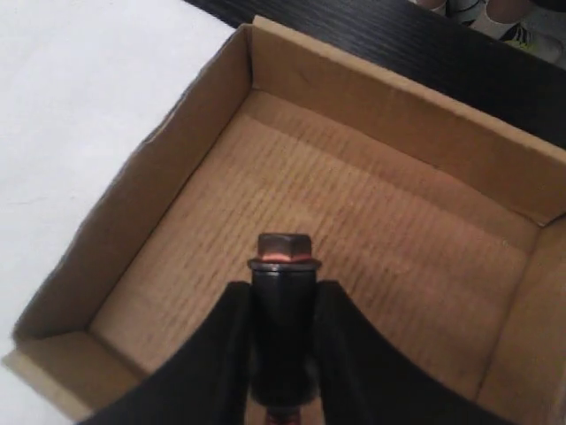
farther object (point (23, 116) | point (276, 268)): Point (23, 116).
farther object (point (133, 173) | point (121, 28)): Point (121, 28).
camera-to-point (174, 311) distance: 0.182 m.
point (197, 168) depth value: 0.206 m.
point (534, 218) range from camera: 0.198 m.
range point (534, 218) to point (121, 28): 0.226 m.
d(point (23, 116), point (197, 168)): 0.091 m.
